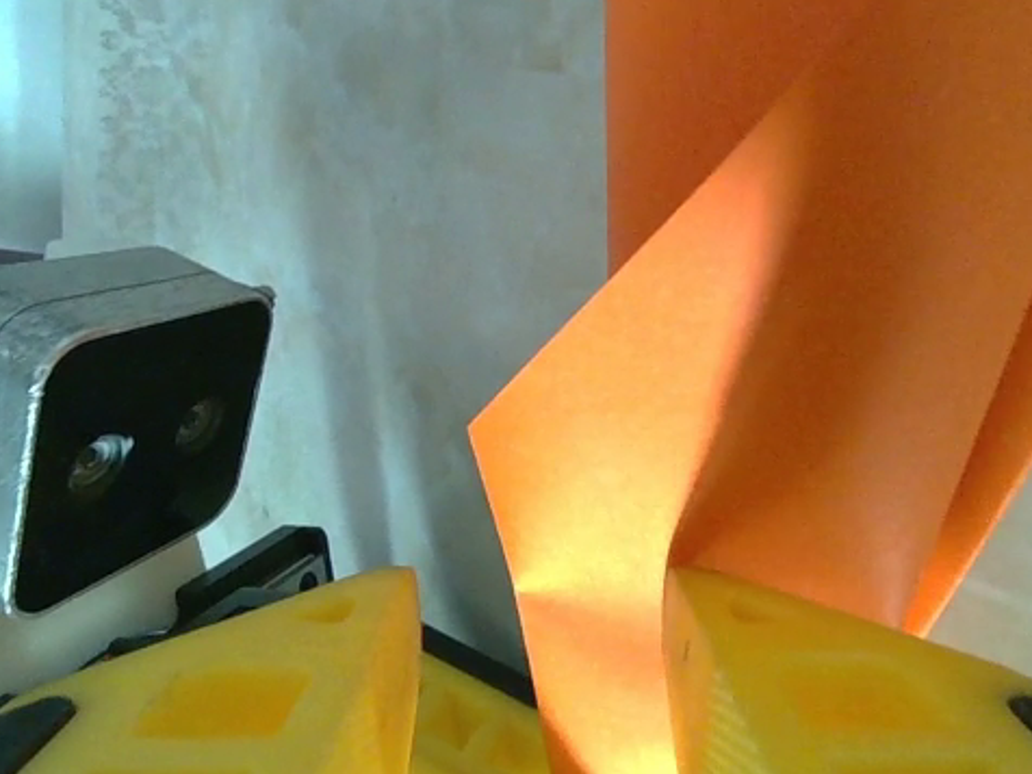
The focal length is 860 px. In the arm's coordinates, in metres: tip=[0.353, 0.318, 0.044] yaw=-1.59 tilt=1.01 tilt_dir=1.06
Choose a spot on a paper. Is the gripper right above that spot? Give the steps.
Paper: pixel (863, 237)
Going straight down, the gripper lands at: (632, 584)
Offset right in the picture ~ 0.025 m
Offset up in the picture ~ 0.040 m
Picture right, in the arm's axes = (cos(yaw), sin(yaw)) = (cos(-1.59), sin(-1.59)) = (-0.019, -1.000)
Picture up, in the arm's axes = (-sin(yaw), cos(yaw)) = (1.000, -0.019)
Move = offset right * picture right + offset up * picture up = 0.025 * (-0.019, -1.000) + 0.040 * (1.000, -0.019) = (0.040, -0.026) m
Target = tip + move = (0.353, 0.318) + (0.040, -0.026) = (0.393, 0.292) m
Distance to move = sqrt(0.040**2 + (-0.026)**2) = 0.048 m
Lined up (within 0.02 m)? 0.048 >= 0.02, so no
